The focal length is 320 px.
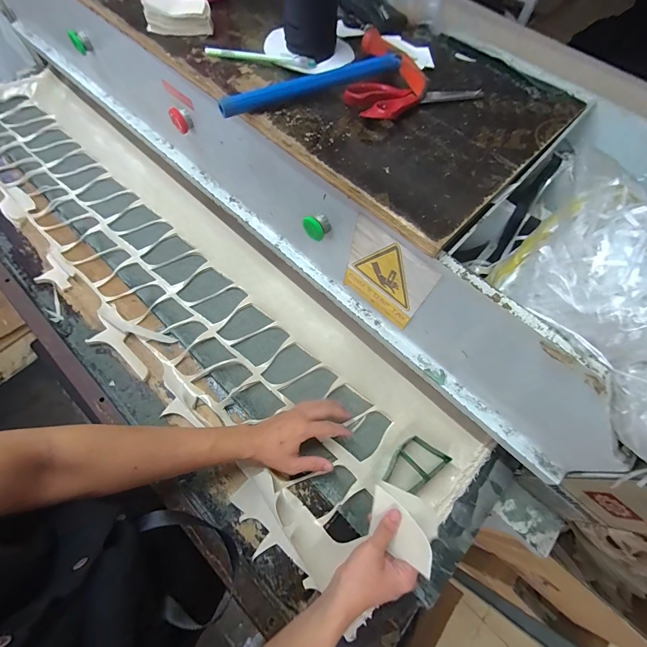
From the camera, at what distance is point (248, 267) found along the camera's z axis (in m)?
0.68

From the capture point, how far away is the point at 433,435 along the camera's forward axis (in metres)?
0.55

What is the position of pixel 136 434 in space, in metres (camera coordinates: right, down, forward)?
(-0.235, 0.139, 0.398)

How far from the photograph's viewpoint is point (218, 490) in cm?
51.4

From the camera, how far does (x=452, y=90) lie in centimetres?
46.6

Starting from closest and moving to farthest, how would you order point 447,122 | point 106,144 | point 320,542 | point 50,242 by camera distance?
point 447,122 < point 320,542 < point 50,242 < point 106,144

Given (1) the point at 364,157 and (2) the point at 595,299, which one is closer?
(2) the point at 595,299

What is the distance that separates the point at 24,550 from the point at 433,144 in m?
0.61

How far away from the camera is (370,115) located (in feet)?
1.34

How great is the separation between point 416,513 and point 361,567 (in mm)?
95

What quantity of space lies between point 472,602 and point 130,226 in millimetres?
1833

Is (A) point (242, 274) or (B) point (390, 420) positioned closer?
(B) point (390, 420)

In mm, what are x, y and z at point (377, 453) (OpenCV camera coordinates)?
(92, 222, 538)

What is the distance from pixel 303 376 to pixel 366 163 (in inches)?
14.84

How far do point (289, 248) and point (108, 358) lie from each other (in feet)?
1.31

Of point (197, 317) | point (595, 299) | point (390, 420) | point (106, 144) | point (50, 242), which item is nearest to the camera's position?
point (595, 299)

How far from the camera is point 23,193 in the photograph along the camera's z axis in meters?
0.77

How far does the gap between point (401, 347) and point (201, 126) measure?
562 mm

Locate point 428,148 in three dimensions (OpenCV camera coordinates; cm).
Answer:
(13.6, -22.7, 40.9)

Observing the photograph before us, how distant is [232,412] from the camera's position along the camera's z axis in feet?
1.86

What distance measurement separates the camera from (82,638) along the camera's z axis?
0.25 m

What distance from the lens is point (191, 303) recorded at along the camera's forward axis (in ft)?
2.12

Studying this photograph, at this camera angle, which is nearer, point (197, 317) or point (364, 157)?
point (364, 157)
